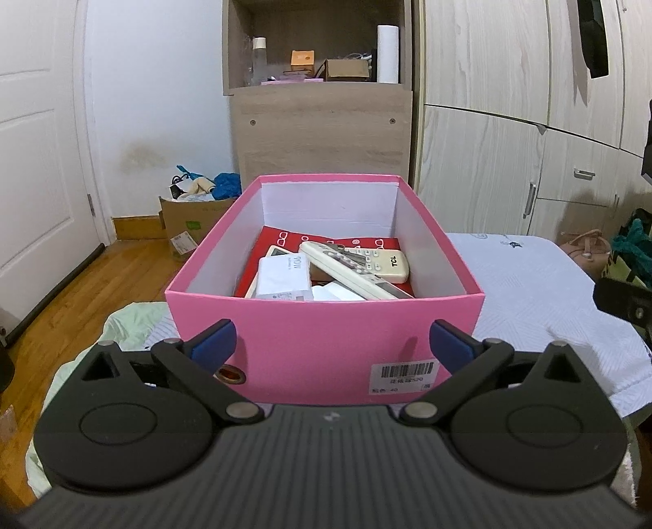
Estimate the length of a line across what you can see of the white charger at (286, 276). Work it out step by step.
Physical size ≈ 5.0 cm
Opposite edges: (257, 276), (309, 276)
Apparent size = 309 − 257 = 52 px
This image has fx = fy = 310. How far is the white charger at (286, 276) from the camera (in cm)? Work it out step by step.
Depth = focal length × physical size / apparent size = 310 × 5.0 / 52 = 29.8 cm
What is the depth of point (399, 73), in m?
0.72
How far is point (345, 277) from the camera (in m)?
0.31
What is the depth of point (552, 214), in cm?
77.0
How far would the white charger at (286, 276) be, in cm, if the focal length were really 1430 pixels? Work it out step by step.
Depth = focal length × physical size / apparent size = 1430 × 5.0 / 52 = 137.5 cm
